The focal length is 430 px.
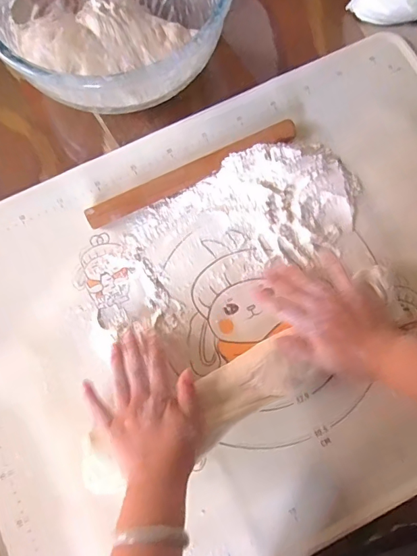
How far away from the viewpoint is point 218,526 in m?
0.436

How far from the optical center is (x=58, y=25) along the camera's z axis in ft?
1.702

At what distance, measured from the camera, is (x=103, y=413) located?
16.65 inches

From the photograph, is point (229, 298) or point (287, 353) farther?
point (229, 298)

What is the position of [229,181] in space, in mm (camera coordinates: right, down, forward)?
(25, -116, 517)

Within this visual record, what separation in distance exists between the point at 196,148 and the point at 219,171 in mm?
51

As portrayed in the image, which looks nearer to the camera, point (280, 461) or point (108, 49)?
point (280, 461)

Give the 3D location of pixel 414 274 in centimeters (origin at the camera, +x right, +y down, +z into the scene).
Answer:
(23.8, -0.4, 49.5)

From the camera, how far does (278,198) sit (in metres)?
0.507

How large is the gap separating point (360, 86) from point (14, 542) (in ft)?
2.167

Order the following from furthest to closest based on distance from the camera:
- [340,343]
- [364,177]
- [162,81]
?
[364,177] → [162,81] → [340,343]

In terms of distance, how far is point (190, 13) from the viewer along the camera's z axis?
0.566 m

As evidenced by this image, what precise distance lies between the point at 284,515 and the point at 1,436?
31.0cm

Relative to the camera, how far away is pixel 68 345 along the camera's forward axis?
0.481 m

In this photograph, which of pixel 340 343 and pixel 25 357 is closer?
pixel 340 343

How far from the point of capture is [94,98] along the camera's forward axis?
48.6 centimetres

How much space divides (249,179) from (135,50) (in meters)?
0.201

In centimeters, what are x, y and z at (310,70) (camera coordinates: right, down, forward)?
(13.4, -27.1, 56.0)

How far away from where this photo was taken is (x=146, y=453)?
38.8 cm

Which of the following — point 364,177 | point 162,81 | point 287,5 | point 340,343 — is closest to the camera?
point 340,343

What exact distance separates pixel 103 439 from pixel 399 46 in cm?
60.1

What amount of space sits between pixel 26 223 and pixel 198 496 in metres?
0.369

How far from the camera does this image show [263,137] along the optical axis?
513 mm
